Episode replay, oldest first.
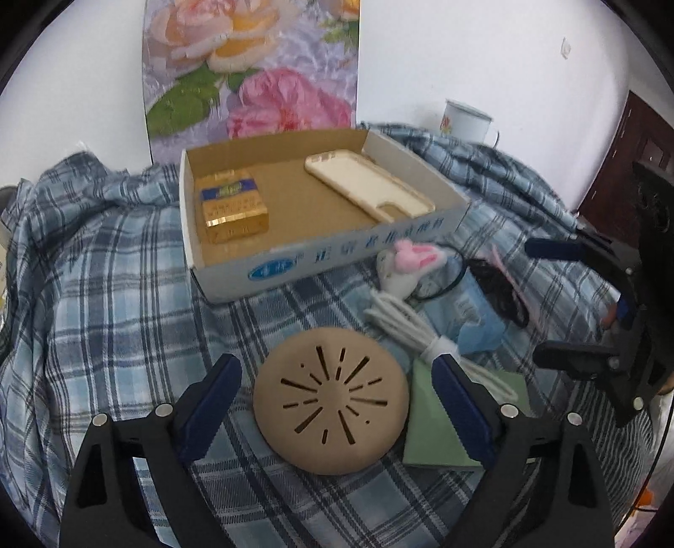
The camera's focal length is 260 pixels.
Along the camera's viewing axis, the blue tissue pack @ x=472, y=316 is 13.9 cm out.
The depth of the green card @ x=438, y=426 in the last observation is 11.8 cm.
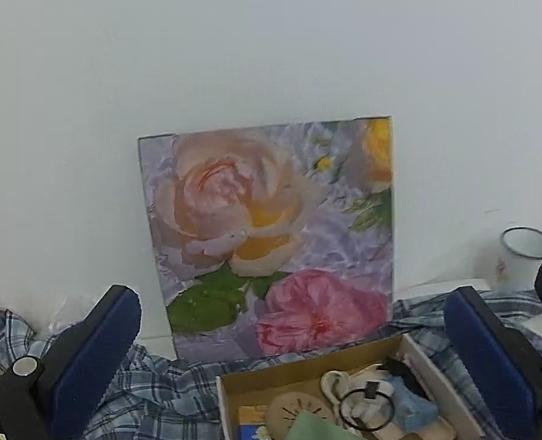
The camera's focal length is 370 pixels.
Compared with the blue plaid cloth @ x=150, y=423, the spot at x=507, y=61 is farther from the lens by 9.9 cm.
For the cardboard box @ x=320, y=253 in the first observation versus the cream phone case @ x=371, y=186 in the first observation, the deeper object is the cream phone case.
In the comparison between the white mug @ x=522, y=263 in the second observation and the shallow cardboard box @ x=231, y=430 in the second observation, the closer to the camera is the shallow cardboard box.
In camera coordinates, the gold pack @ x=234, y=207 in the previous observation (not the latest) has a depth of 18.9 cm.
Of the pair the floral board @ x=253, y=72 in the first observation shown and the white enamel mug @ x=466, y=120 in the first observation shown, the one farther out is the white enamel mug.
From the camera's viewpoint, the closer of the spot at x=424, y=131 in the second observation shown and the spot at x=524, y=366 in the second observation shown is the spot at x=524, y=366 in the second observation shown.
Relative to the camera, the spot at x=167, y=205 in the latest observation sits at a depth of 40.7 cm.
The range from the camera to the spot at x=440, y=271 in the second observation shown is 57.4 cm.
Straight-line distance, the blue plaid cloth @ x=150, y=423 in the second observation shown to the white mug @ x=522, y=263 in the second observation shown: 54.4 cm.
